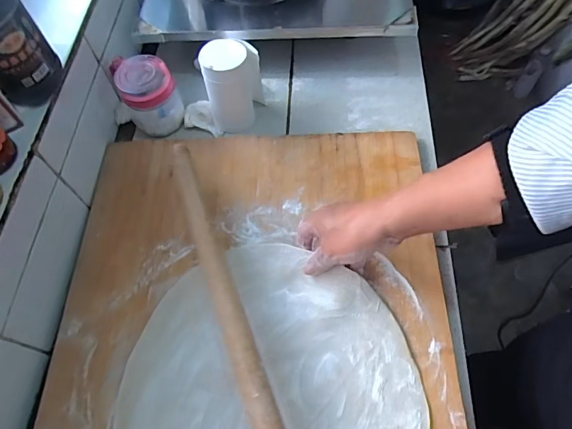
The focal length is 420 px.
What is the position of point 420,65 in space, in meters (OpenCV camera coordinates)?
(0.224, -0.249, 0.702)

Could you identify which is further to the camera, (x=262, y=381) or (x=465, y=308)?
(x=465, y=308)

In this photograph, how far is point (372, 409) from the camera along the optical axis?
447 millimetres

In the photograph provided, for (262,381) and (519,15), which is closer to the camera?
(262,381)

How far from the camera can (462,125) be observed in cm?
164.6

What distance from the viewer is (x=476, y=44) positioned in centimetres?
163.7

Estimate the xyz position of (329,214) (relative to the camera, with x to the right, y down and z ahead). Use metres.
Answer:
(0.047, 0.000, 0.453)

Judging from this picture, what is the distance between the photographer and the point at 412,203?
397 mm

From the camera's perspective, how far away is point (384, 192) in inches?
22.71

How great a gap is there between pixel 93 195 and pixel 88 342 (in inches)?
8.43

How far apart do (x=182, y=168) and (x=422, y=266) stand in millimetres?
332

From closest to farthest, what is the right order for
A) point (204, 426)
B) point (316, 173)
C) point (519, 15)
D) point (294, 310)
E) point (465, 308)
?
1. point (204, 426)
2. point (294, 310)
3. point (316, 173)
4. point (465, 308)
5. point (519, 15)

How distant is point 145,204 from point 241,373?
28.5 centimetres

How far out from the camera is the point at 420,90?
0.68m

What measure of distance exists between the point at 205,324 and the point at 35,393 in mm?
215

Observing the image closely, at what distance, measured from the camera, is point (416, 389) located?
0.46m

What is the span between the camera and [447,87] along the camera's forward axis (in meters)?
1.67

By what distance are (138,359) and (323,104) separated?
1.518 feet

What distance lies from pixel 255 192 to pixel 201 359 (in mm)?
228

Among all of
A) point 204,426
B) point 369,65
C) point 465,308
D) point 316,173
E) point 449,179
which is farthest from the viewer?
point 465,308

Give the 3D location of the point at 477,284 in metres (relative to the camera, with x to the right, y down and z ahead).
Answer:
(0.592, 0.218, 1.299)

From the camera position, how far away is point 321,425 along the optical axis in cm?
44.2

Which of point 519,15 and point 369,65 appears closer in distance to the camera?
point 369,65
